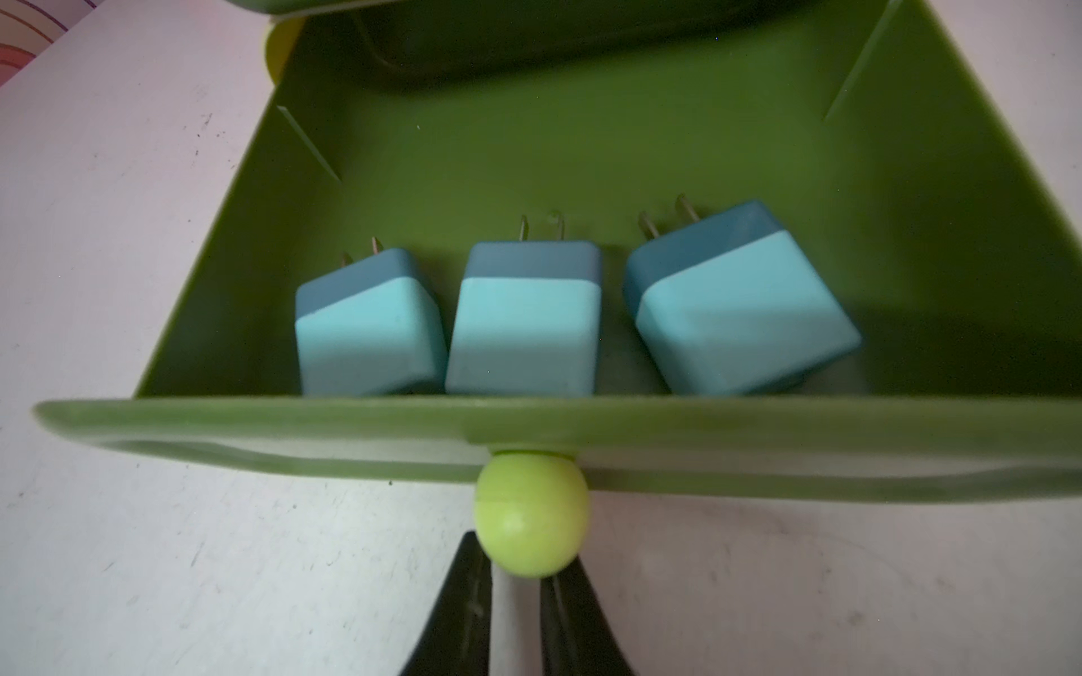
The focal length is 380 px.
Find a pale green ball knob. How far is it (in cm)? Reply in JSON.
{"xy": [531, 501], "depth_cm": 6.8}
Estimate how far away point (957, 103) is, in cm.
8.2
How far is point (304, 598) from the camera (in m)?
0.11
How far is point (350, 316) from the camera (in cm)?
11.4
